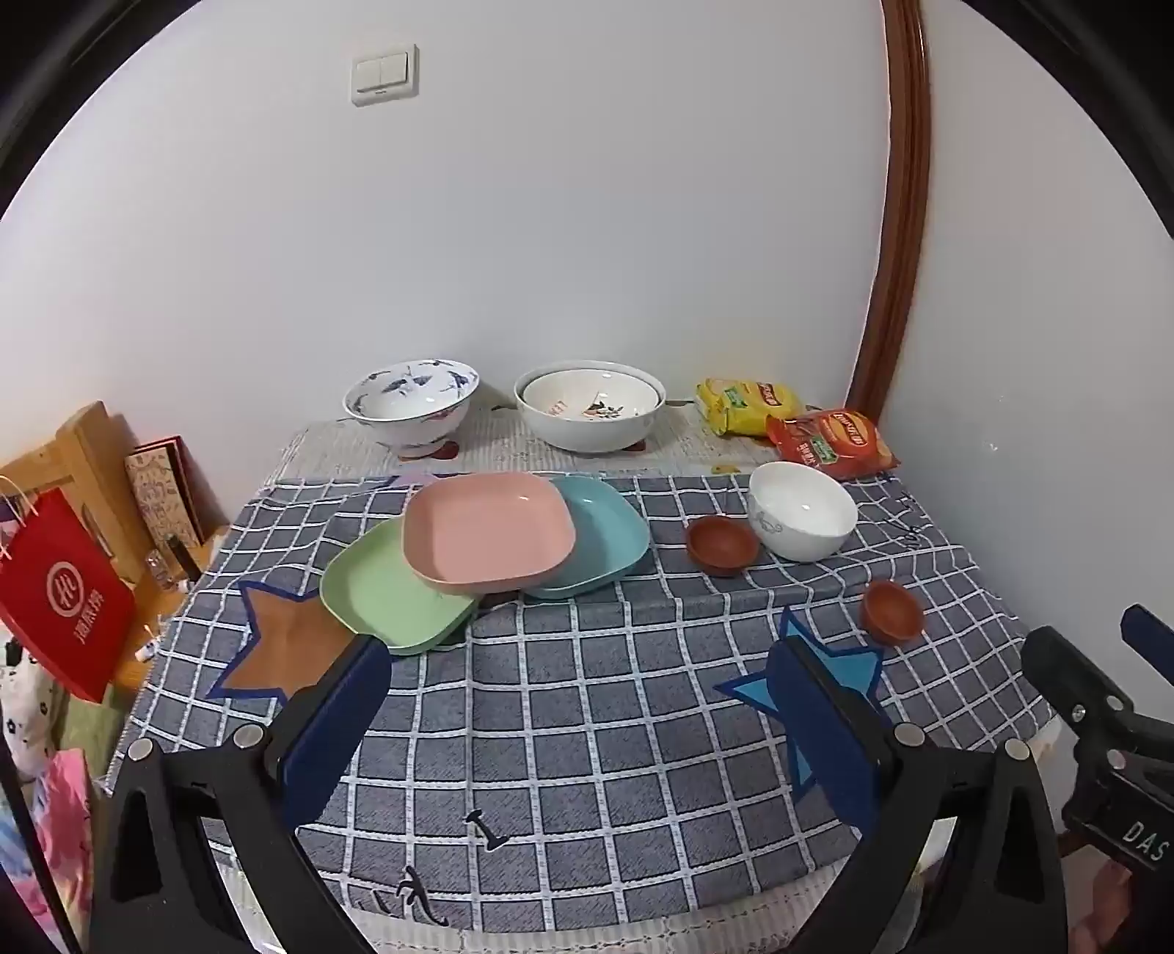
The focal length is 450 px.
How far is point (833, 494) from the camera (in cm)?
44.3
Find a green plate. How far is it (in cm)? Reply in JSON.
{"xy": [373, 591], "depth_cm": 37.9}
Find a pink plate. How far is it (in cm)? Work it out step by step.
Position in the image: (475, 531)
Edge pixels: (403, 539), (573, 525)
Span in the image = √((573 - 403)² + (539 - 525)²) = 171 px
Physical span ≈ 14.7 cm
Distance from the camera = focal length · physical span / span in the image = 450 · 14.7 / 171 = 38.7 cm
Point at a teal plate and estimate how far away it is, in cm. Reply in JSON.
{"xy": [609, 528], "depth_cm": 45.4}
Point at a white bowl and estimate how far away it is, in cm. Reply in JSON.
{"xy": [800, 511], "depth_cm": 45.9}
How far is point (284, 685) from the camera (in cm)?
29.3
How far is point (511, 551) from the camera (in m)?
0.388
